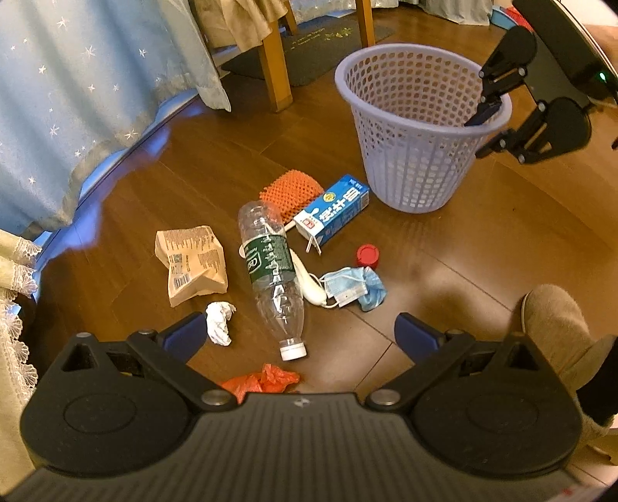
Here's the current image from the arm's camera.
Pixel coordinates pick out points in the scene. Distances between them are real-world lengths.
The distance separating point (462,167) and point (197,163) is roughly 0.522 m.
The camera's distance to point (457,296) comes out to 0.370 m.
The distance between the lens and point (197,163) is 0.592 m.
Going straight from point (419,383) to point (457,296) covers 0.367 m.
